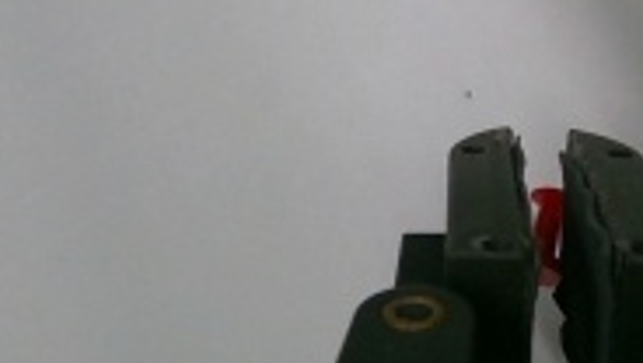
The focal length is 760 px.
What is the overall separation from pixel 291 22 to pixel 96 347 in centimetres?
6.8

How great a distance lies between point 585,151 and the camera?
0.301 ft

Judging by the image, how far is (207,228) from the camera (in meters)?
0.14

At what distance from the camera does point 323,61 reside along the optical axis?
0.473 ft

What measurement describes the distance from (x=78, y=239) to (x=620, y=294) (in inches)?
4.28

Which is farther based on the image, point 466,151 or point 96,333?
point 96,333

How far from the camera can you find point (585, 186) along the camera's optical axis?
85 mm

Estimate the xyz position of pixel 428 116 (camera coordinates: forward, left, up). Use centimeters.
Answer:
(13.5, -1.9, 1.2)

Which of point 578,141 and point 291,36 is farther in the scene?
point 291,36

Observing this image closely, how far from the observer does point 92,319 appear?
146 millimetres

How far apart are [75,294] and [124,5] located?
0.191 ft

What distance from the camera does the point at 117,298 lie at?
0.476 feet

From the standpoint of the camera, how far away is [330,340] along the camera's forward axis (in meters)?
0.13

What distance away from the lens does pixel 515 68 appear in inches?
5.17

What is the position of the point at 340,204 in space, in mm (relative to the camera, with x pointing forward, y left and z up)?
(136, -4, -4)

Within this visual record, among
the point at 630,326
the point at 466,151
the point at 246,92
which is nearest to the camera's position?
the point at 630,326

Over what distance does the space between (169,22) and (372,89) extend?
45 mm

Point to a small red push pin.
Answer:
[550, 218]
